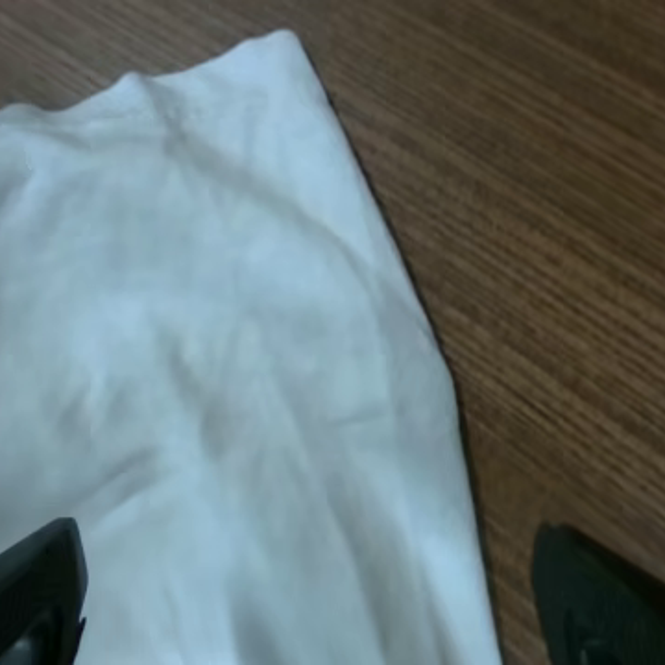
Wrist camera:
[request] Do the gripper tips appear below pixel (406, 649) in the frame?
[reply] No
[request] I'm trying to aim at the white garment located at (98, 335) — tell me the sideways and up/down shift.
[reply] Left by 0.057 metres; up by 0.007 metres
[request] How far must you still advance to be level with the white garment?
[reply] Roughly 0.066 metres
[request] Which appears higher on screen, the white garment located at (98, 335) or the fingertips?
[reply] The white garment located at (98, 335)
